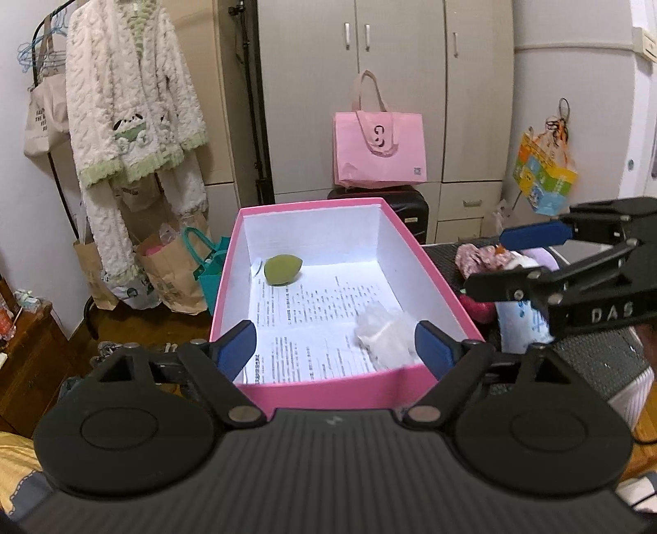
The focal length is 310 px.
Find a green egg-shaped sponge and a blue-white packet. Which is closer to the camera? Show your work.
Green egg-shaped sponge: at (283, 269), depth ~ 43.7 cm
Blue-white packet: at (519, 324), depth ~ 29.9 cm
Compare the depths: 29.9 < 43.7
Answer: blue-white packet
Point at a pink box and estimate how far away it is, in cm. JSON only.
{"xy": [328, 394], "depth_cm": 18.9}
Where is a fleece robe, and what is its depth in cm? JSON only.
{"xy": [131, 107], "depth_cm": 66.0}
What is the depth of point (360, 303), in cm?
40.1
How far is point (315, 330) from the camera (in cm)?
35.9
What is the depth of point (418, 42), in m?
0.90
